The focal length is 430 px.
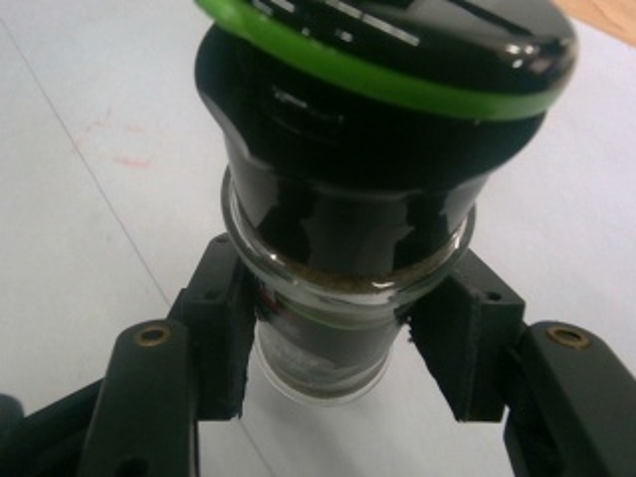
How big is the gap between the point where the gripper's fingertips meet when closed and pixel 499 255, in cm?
10.1

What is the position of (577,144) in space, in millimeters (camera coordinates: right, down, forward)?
(127, -46, 219)

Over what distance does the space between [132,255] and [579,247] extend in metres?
0.188

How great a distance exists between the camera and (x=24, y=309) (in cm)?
16.4

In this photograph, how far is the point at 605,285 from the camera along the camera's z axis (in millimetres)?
176

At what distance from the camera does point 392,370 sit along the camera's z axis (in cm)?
15.5

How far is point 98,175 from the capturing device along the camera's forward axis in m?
0.202

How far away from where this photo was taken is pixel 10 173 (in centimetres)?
20.2

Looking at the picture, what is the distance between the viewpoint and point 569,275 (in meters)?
0.178

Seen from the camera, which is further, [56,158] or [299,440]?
[56,158]

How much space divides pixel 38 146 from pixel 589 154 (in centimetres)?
27.4

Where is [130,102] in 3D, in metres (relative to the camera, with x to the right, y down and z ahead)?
(-0.104, -0.075, 0.232)

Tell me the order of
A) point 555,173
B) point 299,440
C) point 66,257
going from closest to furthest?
point 299,440
point 66,257
point 555,173

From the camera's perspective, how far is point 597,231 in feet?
0.625

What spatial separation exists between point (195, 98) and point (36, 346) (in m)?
0.147

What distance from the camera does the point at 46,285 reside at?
17.0 centimetres

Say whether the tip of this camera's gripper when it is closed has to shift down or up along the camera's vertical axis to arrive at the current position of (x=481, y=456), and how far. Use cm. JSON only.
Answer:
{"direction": "down", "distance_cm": 6.3}

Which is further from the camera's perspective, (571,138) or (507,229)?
(571,138)

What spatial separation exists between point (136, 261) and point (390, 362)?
0.360ft

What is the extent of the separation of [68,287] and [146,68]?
5.65 inches

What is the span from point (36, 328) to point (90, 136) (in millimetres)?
105

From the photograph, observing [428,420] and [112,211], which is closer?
[428,420]

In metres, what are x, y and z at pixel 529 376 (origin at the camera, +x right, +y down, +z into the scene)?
(0.031, 0.020, 0.065)

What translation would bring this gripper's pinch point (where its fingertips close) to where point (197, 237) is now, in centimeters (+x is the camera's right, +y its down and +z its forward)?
(-5.4, -0.7, 7.2)

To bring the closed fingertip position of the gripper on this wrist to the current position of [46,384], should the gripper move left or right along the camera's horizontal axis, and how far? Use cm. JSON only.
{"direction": "left", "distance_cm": 9.9}

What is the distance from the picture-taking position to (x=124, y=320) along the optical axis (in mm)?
162

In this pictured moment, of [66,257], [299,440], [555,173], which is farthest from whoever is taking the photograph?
[555,173]
